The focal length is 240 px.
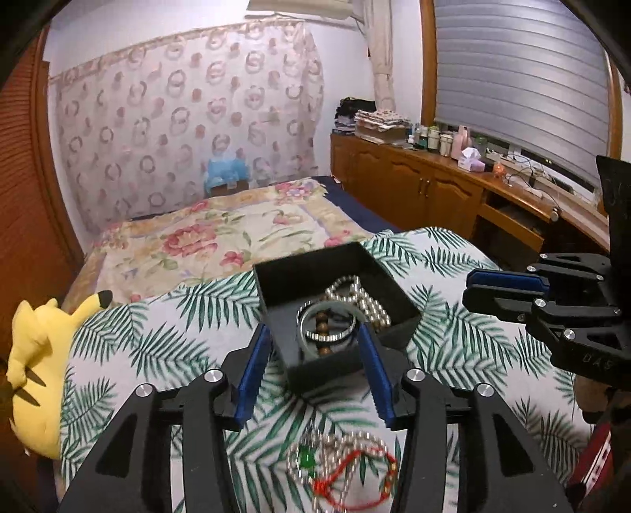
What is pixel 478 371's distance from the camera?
0.202 meters

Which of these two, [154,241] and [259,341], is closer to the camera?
[259,341]

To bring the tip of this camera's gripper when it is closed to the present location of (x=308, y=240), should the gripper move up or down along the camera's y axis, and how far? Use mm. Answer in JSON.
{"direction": "up", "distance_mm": 140}

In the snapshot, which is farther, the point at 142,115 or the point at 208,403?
the point at 142,115

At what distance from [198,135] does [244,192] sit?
0.830 m

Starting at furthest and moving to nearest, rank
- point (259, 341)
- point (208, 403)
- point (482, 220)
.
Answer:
point (482, 220) > point (259, 341) > point (208, 403)

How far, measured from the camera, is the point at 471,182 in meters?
1.009

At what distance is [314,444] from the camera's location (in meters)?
0.159

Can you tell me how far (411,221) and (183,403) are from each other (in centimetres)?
162.7

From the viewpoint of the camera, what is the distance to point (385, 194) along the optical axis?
1.652m

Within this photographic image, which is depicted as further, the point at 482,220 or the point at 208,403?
the point at 482,220

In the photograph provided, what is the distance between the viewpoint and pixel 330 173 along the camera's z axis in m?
2.247

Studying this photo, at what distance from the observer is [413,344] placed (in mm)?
238

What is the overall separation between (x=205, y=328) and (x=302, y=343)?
0.120 metres

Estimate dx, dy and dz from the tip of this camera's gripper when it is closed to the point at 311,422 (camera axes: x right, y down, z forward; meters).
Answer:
(-0.003, 0.096, 0.047)

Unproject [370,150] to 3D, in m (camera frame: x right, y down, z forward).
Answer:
(0.412, -0.887, 1.632)

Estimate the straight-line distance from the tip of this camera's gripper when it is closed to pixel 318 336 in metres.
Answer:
0.094

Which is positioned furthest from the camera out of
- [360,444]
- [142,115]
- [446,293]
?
[142,115]

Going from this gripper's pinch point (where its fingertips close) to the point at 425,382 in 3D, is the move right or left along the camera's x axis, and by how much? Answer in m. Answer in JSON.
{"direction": "right", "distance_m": 0.038}

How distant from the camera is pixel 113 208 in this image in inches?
57.03

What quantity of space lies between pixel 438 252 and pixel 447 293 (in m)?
0.101

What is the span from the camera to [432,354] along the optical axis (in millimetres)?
226

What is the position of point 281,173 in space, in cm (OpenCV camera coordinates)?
(-29.8, -83.8, 199.9)

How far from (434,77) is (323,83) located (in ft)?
3.154

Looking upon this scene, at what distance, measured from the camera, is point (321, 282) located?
29.2 centimetres

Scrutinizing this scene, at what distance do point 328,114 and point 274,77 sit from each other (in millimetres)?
614

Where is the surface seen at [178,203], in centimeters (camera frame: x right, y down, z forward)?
(-114.1, -54.6, 174.9)
